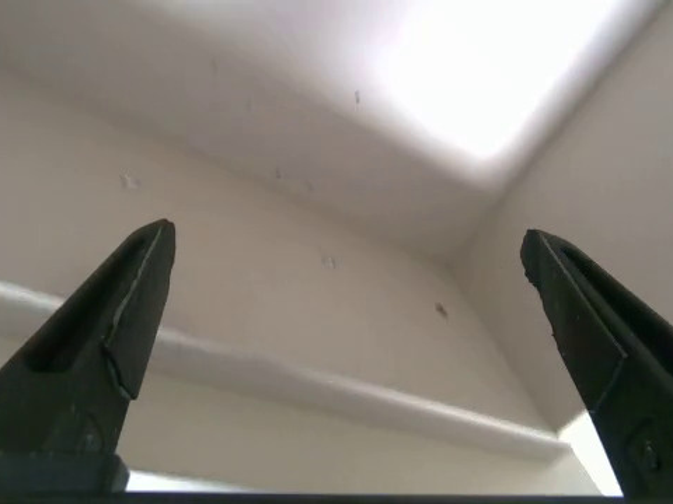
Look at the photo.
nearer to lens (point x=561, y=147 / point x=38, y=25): point x=38, y=25
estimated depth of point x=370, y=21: 9 inches
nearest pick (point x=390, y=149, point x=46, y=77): point x=46, y=77
